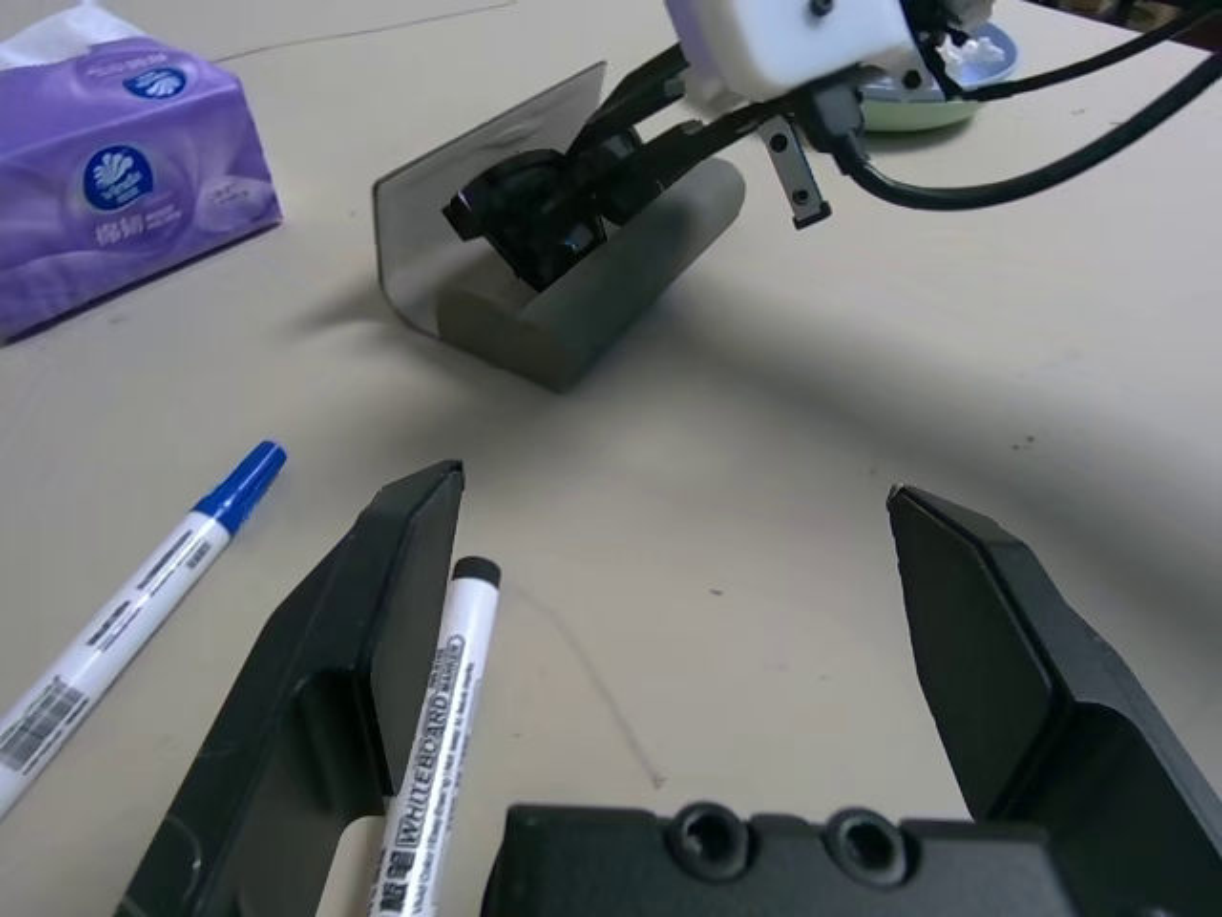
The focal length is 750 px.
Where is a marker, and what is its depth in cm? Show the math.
Pixel: (52, 707)
Edge pixels: (106, 604), (148, 639)
Size in the image = sqrt((148 - 106)**2 + (639 - 604)**2) = 55 px
Actual size ~ 1.3 cm
Distance from the camera = focal length * actual size / size in the image = 750 * 1.3 / 55 = 17.7 cm
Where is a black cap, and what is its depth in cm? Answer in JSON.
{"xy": [472, 568], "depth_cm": 20.3}
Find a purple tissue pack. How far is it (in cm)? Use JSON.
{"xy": [134, 170], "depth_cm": 27.2}
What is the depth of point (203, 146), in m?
0.288
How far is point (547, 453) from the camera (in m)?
0.251
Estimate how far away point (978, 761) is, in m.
0.092
